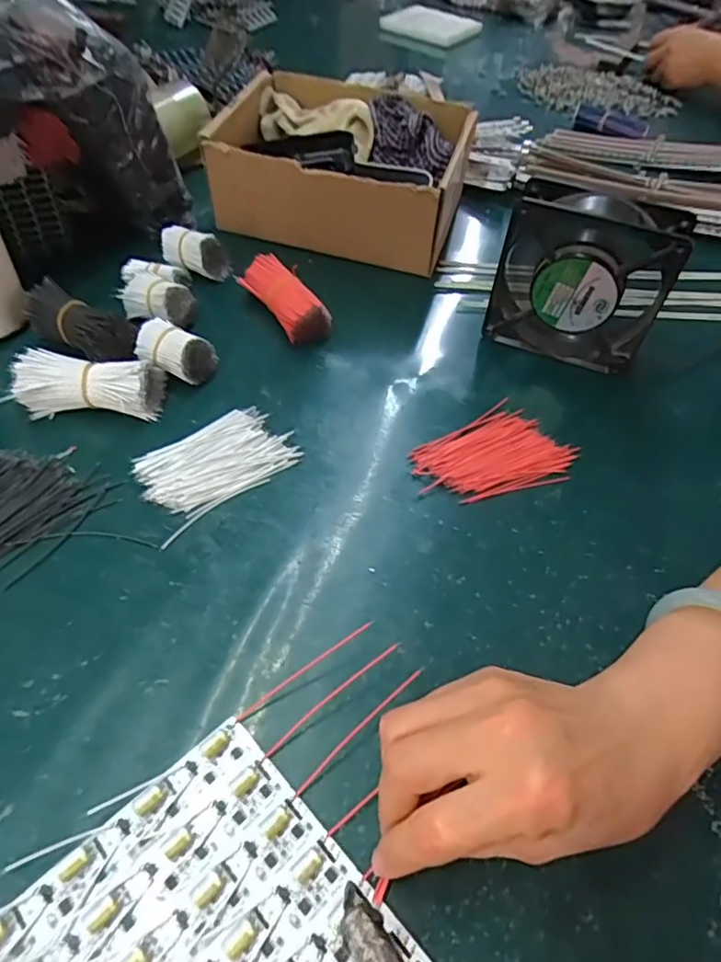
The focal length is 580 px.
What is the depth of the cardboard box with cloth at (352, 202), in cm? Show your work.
Endpoints: (200, 138), (461, 194)
Actual size ≈ 25.2 cm
Size in pixels = √((461 − 200)² + (194 − 138)²) = 267 px
Depth = focal length × actual size ÷ size in pixels = 580 × 25.2 ÷ 267 = 54.7 cm
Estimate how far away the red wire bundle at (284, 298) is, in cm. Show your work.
Endpoints: (254, 258), (325, 338)
Actual size ≈ 8.8 cm
Size in pixels = √((325 − 254)² + (338 − 258)²) = 107 px
Depth = focal length × actual size ÷ size in pixels = 580 × 8.8 ÷ 107 = 47.7 cm
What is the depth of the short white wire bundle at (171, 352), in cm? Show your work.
Endpoints: (137, 332), (216, 371)
Actual size ≈ 6.4 cm
Size in pixels = √((216 − 137)² + (371 − 332)²) = 88 px
Depth = focal length × actual size ÷ size in pixels = 580 × 6.4 ÷ 88 = 42.2 cm
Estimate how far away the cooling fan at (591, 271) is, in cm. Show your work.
Endpoints: (498, 263), (662, 307)
Actual size ≈ 12.9 cm
Size in pixels = √((662 − 498)² + (307 − 263)²) = 170 px
Depth = focal length × actual size ÷ size in pixels = 580 × 12.9 ÷ 170 = 44.0 cm
